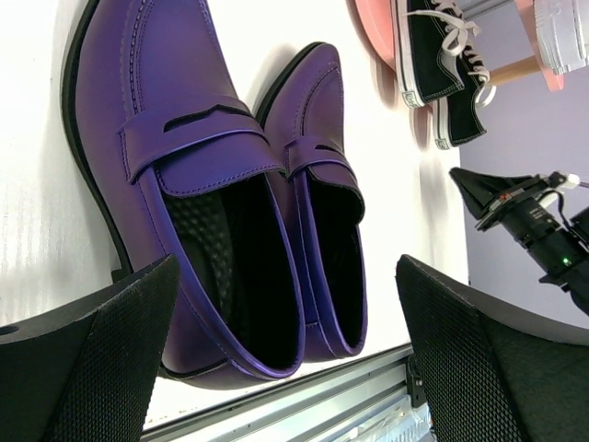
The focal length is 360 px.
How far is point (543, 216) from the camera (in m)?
0.503
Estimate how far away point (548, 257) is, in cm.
49.0
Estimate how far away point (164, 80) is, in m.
0.207
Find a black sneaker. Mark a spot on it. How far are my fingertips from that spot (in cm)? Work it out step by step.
Where the fingertips would meet: pixel (287, 267), depth ≈ 14.9 cm
Black sneaker: pixel (456, 123), depth ≈ 57.1 cm
Ahead = object depth − fingertip depth = 57.1 − 14.9 = 42.2 cm
Right of the fingertips ≈ 26.0 cm
Down from the fingertips ≈ -17.6 cm
Distance = √(ahead² + right² + down²) = √(42.2² + 26.0² + (-17.6)²) = 52.6 cm
